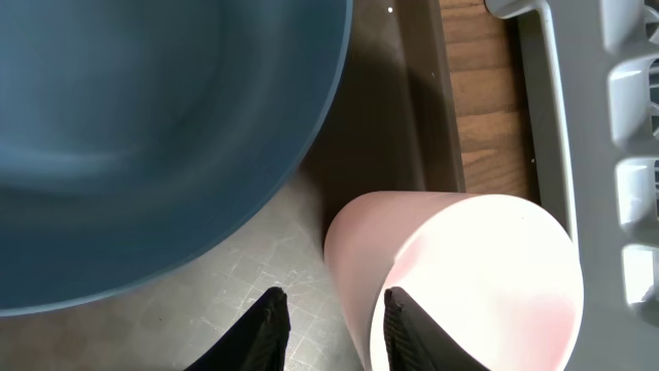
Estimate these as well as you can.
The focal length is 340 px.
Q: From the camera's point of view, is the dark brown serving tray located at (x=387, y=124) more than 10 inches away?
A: No
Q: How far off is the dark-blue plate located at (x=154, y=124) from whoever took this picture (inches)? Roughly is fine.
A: 6 inches
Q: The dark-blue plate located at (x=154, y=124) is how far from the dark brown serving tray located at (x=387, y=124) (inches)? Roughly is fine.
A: 4 inches
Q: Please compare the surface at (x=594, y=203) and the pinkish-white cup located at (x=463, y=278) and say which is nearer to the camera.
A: The pinkish-white cup located at (x=463, y=278)
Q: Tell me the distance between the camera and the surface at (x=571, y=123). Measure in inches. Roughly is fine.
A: 6 inches
